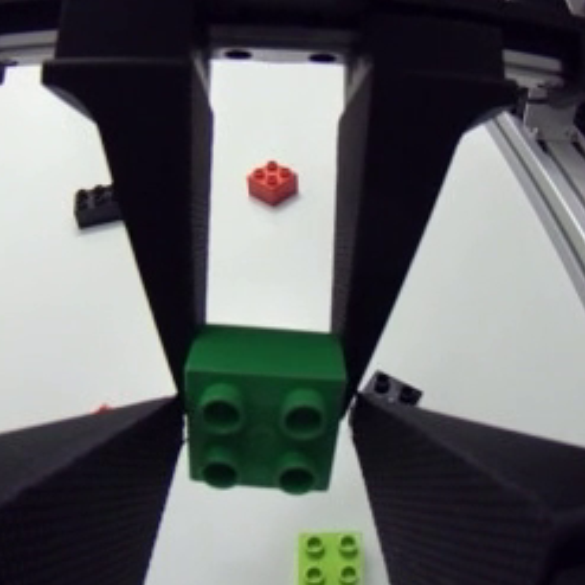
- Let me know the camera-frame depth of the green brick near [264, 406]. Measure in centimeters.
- approximately 10.4 cm
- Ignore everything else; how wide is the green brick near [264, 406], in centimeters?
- approximately 3.1 cm
